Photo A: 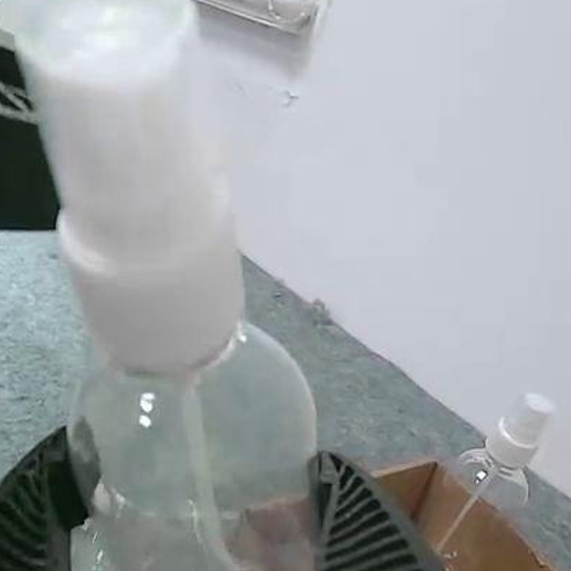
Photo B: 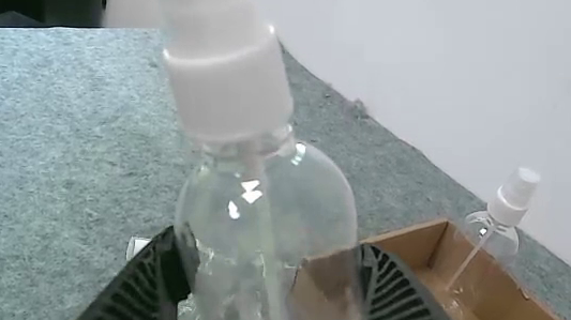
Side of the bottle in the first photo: right.
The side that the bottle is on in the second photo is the right.
